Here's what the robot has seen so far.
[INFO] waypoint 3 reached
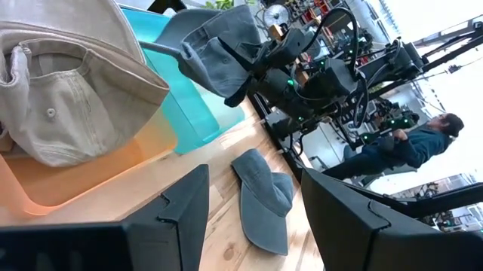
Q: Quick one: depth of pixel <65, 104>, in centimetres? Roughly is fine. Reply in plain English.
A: I'd say 25 centimetres.
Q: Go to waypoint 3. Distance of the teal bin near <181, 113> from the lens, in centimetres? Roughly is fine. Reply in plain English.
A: Maybe 39 centimetres.
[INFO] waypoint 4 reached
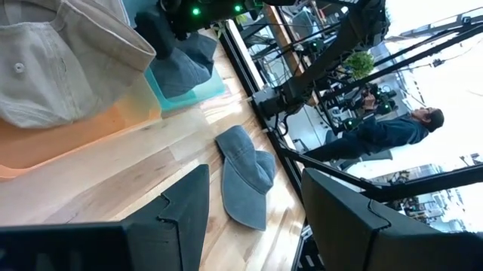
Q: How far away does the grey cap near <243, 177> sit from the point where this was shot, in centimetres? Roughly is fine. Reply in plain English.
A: It's 52 centimetres away.
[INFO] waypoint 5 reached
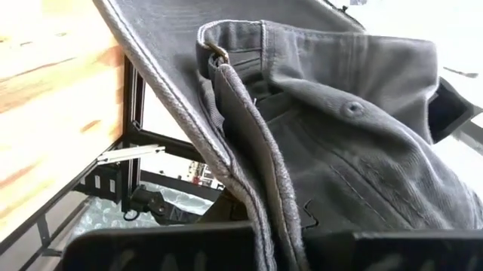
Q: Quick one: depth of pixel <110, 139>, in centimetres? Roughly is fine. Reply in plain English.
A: Pixel <110, 139> sits about 59 centimetres away.
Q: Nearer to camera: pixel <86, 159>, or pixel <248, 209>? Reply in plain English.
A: The nearer one is pixel <248, 209>.
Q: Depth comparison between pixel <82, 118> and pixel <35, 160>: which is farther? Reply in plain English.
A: Pixel <82, 118> sits farther back.
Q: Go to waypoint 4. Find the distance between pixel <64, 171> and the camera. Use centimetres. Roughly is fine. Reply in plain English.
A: 27 centimetres, roughly.
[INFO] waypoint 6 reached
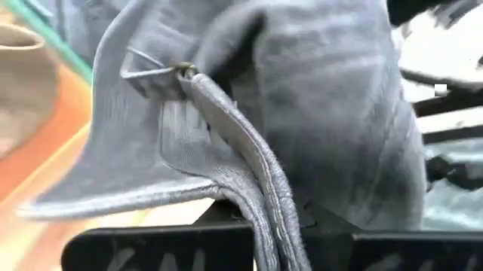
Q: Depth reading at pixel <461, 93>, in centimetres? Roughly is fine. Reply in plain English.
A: It's about 50 centimetres away.
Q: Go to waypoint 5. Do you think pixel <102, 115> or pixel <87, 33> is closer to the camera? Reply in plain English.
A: Should be pixel <87, 33>.
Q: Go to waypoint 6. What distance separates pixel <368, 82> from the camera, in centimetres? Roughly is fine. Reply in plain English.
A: 11 centimetres.
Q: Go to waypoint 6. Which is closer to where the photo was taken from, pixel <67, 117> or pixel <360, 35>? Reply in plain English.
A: Looks like pixel <360, 35>.
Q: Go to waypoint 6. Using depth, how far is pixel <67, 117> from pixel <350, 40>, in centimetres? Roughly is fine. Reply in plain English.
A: My estimate is 33 centimetres.
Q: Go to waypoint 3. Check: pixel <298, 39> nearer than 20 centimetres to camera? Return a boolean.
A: false
